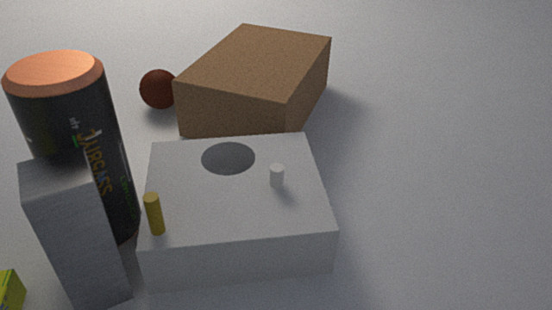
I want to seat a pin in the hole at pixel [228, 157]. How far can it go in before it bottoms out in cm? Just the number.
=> 3
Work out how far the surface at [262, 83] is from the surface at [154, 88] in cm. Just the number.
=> 12
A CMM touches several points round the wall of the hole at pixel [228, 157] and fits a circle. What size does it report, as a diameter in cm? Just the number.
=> 4
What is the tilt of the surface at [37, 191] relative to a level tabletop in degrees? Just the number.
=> 0
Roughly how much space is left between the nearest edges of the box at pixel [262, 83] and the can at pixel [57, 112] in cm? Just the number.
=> 10
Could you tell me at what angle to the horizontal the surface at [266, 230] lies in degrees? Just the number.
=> 0
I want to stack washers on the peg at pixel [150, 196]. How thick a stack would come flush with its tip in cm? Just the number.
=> 3
